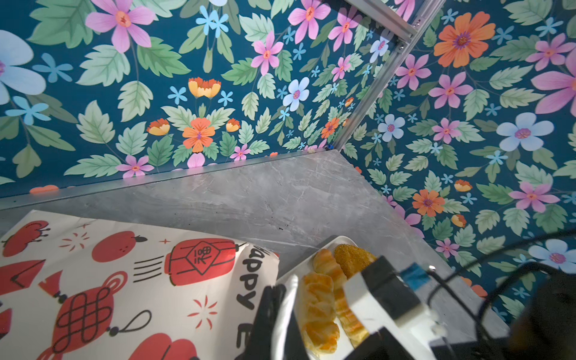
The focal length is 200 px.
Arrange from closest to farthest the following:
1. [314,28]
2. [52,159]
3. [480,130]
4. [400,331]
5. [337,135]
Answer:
[400,331]
[52,159]
[314,28]
[480,130]
[337,135]

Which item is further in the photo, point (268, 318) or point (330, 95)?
point (330, 95)

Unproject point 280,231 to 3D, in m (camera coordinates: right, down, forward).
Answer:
(0.009, 0.102, 0.449)

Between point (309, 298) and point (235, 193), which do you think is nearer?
point (309, 298)

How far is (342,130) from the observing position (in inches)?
31.95

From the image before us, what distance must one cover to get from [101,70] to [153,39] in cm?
8.2

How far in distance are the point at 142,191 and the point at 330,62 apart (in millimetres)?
523

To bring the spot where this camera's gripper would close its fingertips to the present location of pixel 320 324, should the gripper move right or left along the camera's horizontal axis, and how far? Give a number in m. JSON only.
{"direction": "right", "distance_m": 0.068}

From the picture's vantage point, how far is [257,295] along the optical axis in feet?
0.499

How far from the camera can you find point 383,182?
768 mm

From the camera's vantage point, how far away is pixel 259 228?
43.4cm

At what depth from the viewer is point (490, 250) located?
0.578 metres

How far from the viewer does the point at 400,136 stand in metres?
0.696

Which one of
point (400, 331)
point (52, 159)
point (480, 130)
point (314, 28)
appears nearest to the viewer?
point (400, 331)

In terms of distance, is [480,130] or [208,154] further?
[480,130]

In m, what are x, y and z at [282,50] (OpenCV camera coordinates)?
(0.011, -0.261, 0.423)

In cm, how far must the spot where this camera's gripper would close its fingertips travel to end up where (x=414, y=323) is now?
12.3

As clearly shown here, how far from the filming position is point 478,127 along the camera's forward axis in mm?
546

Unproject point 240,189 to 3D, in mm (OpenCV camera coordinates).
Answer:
(-88, 15, 484)

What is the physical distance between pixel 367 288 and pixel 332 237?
352 millimetres

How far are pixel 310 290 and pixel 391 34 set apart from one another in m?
0.681

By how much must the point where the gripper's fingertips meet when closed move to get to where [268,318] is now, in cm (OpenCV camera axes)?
(-0.2, -0.6, -2.3)

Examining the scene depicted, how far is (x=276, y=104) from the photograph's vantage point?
0.518 m

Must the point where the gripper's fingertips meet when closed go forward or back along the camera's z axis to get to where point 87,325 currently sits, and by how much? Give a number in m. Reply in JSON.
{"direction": "forward", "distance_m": 0.050}

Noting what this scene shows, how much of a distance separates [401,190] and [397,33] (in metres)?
0.459

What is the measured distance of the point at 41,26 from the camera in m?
0.228

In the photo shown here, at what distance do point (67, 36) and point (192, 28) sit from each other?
15.2 centimetres
